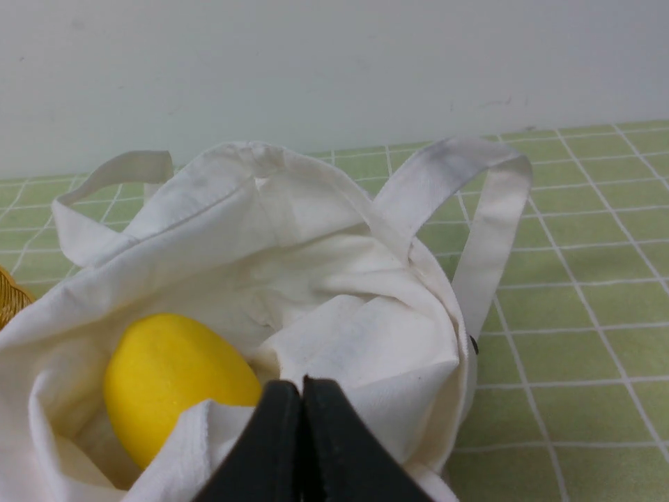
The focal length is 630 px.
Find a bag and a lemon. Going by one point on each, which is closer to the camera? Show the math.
Bag: pixel (258, 249), depth: about 35.8 cm
Lemon: pixel (175, 367), depth: about 27.4 cm
Compare the depths: 27.4 < 35.8
Closer to the camera: lemon
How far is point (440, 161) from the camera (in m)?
0.287
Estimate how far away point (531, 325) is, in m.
0.374
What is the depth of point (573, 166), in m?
0.527
